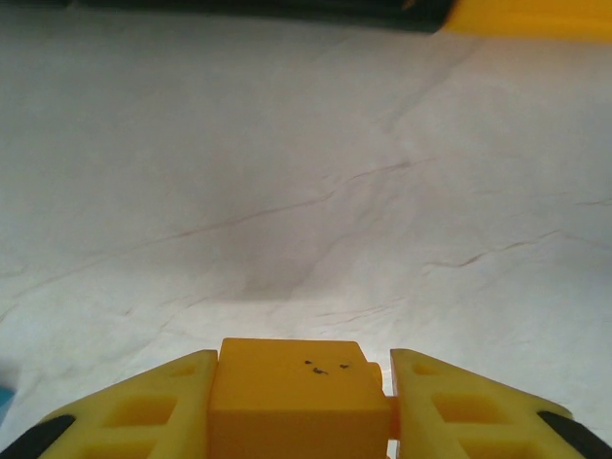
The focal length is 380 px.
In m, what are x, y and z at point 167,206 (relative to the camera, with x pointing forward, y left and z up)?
(0.149, 0.054, 0.009)

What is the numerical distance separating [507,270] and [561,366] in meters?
0.059

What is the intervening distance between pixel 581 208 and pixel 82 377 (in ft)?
0.764

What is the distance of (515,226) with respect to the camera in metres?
0.177

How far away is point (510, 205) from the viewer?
0.176 m

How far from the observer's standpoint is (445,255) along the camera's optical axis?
0.172 metres

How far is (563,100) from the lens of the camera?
17.6cm

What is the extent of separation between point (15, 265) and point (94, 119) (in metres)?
0.063

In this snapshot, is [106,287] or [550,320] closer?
[106,287]

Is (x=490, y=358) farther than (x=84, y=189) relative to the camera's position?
Yes

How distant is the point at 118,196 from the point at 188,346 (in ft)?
0.216

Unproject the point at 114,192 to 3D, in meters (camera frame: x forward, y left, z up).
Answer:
(0.145, 0.074, 0.014)

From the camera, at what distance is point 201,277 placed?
0.154 m

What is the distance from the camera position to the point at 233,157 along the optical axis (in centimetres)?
15.2

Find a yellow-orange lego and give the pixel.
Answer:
[285,414]

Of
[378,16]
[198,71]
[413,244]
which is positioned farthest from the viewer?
[413,244]

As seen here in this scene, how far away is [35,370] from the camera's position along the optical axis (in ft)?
0.476

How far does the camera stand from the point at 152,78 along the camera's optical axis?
144 mm
